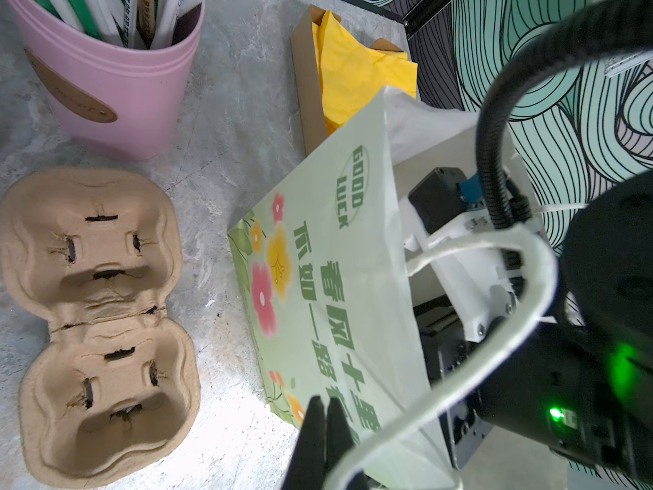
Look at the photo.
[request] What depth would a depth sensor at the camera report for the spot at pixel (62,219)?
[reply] That's 219 millimeters.
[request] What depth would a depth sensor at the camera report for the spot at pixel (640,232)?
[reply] That's 74 millimeters.
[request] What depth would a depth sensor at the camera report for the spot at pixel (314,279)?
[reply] That's 169 millimeters.
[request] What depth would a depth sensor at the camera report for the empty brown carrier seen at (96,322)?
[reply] That's 196 millimeters.
